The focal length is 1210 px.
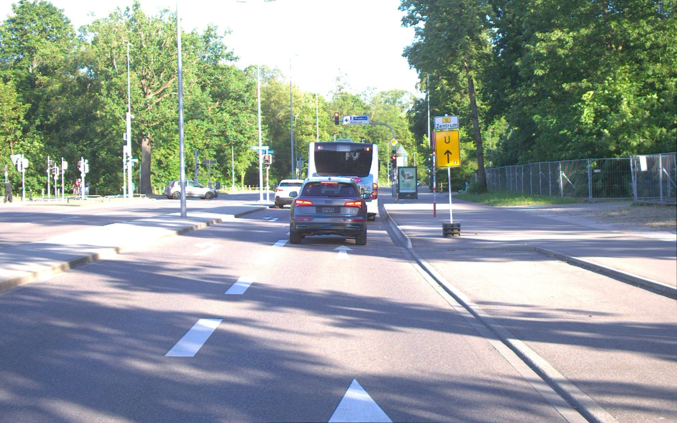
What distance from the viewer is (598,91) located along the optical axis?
196 feet

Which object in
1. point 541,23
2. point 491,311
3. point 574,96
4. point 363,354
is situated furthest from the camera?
point 541,23

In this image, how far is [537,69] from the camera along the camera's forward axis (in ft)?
229

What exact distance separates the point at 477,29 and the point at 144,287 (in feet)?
211

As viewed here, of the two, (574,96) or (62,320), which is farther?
(574,96)

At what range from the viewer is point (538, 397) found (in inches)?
354

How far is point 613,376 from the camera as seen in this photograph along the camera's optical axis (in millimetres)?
9588

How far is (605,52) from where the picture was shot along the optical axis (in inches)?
2395

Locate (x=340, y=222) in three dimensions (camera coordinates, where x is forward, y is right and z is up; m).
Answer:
(28.39, 0.09, -0.37)

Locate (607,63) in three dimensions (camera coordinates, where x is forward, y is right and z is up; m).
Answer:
(61.67, 13.83, 7.26)

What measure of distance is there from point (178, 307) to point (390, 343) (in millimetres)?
3874

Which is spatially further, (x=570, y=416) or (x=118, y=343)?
(x=118, y=343)

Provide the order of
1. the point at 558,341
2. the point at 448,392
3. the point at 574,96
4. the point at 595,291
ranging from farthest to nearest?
the point at 574,96
the point at 595,291
the point at 558,341
the point at 448,392

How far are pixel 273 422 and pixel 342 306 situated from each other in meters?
7.44

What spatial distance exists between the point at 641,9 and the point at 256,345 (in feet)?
184

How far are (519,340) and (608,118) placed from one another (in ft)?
162

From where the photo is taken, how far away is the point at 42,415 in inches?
320

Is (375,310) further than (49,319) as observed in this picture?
Yes

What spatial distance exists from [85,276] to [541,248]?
10.2 metres

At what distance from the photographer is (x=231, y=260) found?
77.1 ft

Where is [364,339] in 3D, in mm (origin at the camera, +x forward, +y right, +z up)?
(12110, 280, -1322)

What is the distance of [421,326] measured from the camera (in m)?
13.4

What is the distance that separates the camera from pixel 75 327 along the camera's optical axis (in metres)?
12.7
